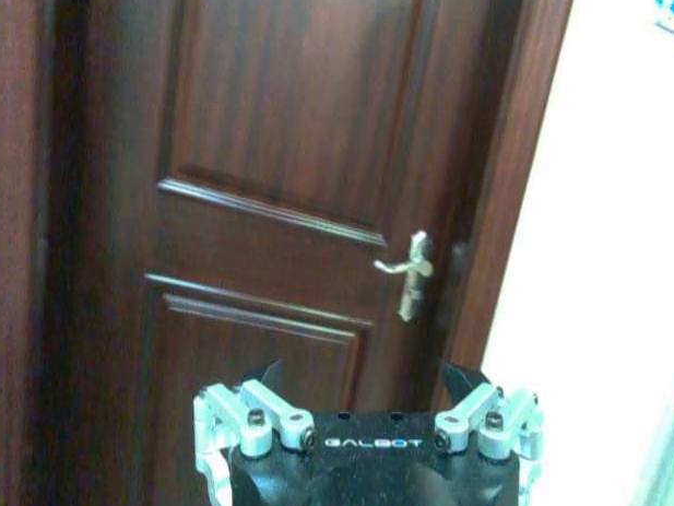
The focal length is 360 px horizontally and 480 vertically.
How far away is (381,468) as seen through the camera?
0.13 metres

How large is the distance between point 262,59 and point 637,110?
735mm

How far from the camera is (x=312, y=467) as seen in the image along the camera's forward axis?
131 mm

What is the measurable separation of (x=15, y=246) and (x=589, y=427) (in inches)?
45.53

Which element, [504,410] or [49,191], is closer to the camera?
[504,410]

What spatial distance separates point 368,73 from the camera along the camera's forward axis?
70.7 centimetres

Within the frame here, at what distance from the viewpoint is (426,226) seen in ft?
2.54

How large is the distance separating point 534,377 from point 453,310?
8.97 inches

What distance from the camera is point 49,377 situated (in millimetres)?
650

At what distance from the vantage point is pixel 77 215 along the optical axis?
65.9 centimetres

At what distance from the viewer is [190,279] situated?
729 mm

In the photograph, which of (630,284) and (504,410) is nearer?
(504,410)

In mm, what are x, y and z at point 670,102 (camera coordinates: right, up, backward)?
(659, 223, -690)

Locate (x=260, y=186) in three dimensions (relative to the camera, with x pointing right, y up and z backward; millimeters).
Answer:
(-153, 101, -721)

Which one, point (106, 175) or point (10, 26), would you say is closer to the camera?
point (10, 26)

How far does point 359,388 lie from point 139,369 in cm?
47.4

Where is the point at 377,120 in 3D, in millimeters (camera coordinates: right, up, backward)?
(83, 202, -724)

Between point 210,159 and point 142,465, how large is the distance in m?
0.53

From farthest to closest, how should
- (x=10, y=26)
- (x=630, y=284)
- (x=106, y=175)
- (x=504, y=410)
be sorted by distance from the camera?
(x=630, y=284) > (x=106, y=175) > (x=10, y=26) > (x=504, y=410)

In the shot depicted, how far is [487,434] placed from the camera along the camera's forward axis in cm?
13.2

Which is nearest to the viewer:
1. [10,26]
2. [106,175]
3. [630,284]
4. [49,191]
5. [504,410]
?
[504,410]

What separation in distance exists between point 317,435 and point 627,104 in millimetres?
833

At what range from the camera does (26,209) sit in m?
0.57
